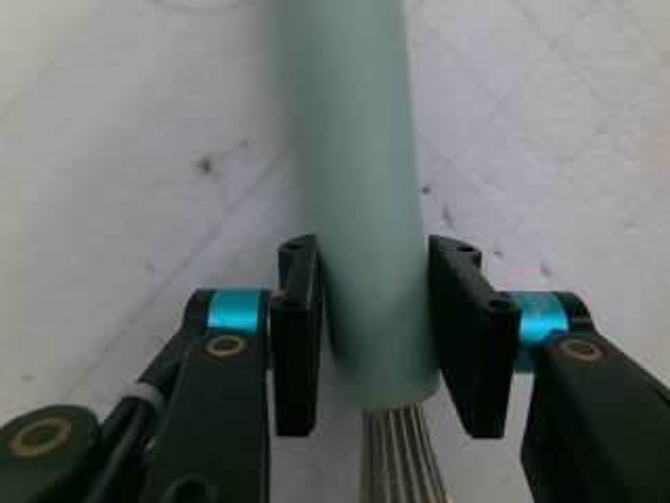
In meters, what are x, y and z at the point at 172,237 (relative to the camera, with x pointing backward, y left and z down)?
(-0.105, 0.038, -0.003)

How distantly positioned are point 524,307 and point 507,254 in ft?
0.136

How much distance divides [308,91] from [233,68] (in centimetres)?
3.0

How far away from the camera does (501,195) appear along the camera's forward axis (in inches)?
4.48

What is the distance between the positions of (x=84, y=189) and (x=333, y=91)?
0.203 ft

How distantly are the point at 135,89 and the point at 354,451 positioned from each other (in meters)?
0.102

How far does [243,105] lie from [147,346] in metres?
0.061

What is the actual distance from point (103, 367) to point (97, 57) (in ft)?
0.232

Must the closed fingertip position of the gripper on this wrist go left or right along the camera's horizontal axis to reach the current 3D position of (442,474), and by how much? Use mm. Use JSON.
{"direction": "right", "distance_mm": 20}

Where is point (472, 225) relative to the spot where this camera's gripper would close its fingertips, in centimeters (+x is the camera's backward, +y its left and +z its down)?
(0.0, -2.6, -1.4)

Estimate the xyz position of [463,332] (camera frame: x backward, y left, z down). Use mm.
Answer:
(-76, -21, 13)

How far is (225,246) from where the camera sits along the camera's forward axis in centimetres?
10.7

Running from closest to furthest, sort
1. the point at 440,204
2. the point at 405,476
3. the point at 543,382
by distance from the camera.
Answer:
1. the point at 543,382
2. the point at 405,476
3. the point at 440,204

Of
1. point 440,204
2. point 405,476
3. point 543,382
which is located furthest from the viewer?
point 440,204

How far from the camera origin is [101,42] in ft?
0.323

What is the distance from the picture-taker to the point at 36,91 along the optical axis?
0.098m

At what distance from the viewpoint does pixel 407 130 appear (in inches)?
3.32

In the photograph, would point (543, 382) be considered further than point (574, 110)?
No

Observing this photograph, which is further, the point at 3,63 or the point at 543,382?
the point at 3,63

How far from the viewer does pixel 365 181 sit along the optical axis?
0.269 feet

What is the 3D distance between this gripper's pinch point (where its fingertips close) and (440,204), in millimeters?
26

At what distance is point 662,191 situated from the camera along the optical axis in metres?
0.119

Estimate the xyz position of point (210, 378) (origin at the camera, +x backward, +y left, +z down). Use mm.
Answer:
(-62, 17, 17)

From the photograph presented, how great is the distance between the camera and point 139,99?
3.97 inches

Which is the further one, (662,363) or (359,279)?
(662,363)

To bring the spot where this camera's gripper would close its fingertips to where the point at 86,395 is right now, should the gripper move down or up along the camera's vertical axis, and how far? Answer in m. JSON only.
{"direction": "down", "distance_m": 0.027}

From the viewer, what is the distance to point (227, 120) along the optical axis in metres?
0.104
